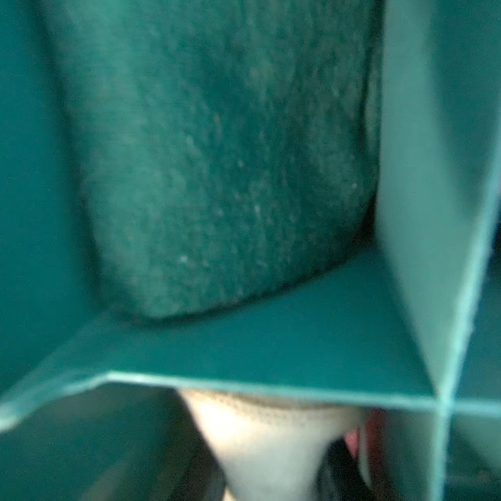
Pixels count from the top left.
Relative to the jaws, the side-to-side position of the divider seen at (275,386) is 0.2 centimetres right.
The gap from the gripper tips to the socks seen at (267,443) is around 4.1 centimetres.
